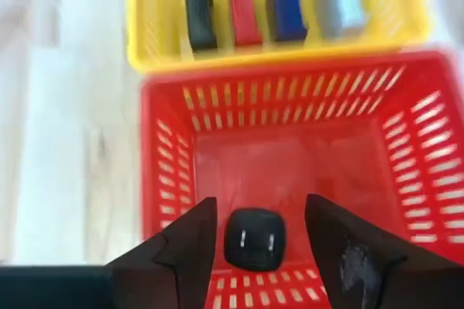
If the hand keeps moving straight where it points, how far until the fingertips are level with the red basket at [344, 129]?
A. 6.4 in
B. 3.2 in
B. 3.2 in
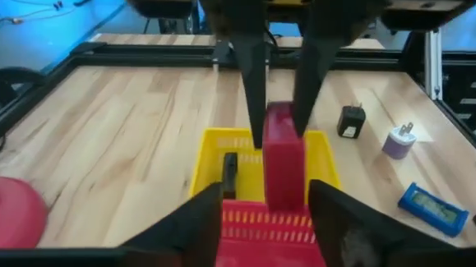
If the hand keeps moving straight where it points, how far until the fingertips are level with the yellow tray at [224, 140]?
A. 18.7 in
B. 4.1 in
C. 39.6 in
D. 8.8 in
D. 8.8 in
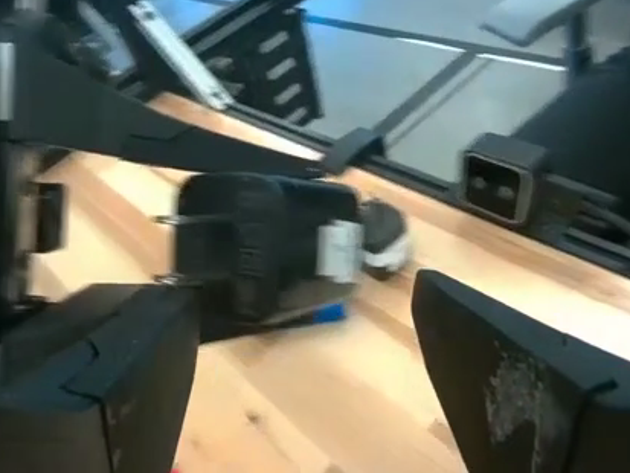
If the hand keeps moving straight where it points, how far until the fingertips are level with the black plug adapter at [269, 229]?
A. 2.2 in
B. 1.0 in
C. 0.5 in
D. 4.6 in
C. 0.5 in
